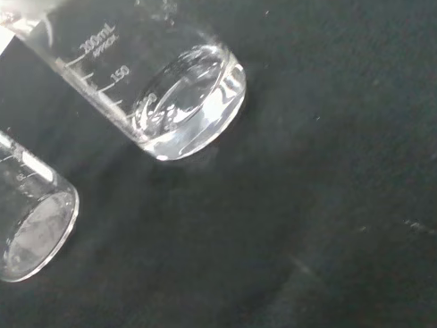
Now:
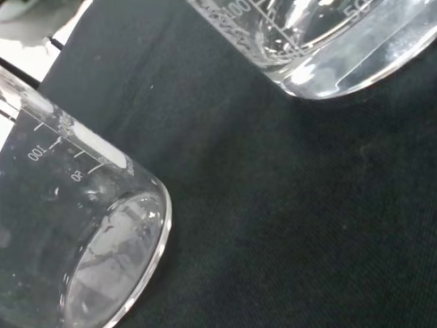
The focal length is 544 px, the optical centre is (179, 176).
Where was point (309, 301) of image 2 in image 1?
[133, 264]
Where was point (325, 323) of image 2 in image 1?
[136, 275]
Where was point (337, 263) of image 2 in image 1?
[148, 247]
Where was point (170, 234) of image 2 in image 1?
[76, 220]
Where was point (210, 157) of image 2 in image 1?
[105, 176]
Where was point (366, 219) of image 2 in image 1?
[164, 228]
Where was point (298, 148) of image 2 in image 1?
[147, 183]
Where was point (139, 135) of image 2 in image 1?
[66, 147]
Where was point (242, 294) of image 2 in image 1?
[106, 259]
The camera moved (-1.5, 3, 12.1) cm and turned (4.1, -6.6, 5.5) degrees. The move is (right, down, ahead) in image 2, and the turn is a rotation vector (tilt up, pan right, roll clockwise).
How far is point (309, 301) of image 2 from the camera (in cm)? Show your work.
In image 1: (133, 264)
Lens distortion: small
Without the rotation = (133, 264) rotated by (-4.1, 6.6, -5.5) degrees = (206, 305)
Parallax in x = 206 − 309 = -103 px
Pixels from centre = 206 − 179 = 27 px
Depth = (focal length × move right − pixels from centre × move ahead) ÷ parallax = (544 × (-1.5) − 27 × 12.1) ÷ (-103) = (-816 − 326.7) ÷ (-103) = -1142.7 ÷ (-103) = 11.1 cm
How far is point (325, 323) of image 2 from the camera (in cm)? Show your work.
In image 1: (136, 275)
Lens distortion: small
Without the rotation = (136, 275) rotated by (-4.1, 6.6, -5.5) degrees = (210, 316)
Parallax in x = 210 − 325 = -115 px
Pixels from centre = 210 − 179 = 31 px
Depth = (focal length × move right − pixels from centre × move ahead) ÷ parallax = (544 × (-1.5) − 31 × 12.1) ÷ (-115) = (-816 − 375.1) ÷ (-115) = -1191.1 ÷ (-115) = 10.4 cm
